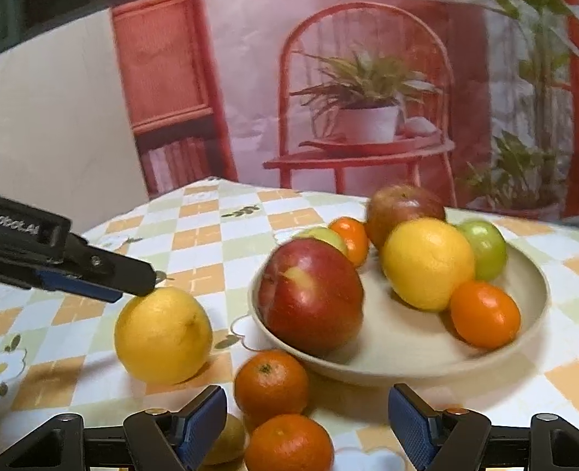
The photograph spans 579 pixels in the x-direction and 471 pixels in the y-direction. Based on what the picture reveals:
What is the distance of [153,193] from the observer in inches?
35.69

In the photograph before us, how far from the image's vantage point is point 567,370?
0.182 m

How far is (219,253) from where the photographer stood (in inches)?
15.79

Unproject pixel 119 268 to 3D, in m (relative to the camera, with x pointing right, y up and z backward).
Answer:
(-0.091, -0.015, -0.204)

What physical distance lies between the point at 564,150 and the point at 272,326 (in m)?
1.125

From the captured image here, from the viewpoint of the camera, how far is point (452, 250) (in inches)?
8.97

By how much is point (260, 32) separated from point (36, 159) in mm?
823

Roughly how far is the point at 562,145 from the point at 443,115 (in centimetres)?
39.7

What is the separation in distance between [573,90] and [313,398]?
1.160 m

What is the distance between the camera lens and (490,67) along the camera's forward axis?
874 mm

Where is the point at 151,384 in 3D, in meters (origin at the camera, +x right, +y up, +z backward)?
(-0.086, -0.089, -0.230)

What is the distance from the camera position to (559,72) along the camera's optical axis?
876mm

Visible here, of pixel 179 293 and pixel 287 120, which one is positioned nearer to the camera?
pixel 179 293

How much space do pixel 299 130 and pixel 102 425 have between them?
2.599 feet

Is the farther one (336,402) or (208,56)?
(208,56)

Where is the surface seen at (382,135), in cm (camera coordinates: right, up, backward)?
(21.4, 23.8, -92.3)

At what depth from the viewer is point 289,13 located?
798 millimetres

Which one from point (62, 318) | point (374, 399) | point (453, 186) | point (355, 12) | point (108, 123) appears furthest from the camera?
point (108, 123)

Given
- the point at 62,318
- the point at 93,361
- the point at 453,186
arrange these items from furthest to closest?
the point at 453,186, the point at 62,318, the point at 93,361

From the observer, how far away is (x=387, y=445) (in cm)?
16.5

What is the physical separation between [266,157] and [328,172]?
0.146 meters

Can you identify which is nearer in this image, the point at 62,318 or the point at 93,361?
the point at 93,361

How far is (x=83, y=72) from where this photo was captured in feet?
3.457
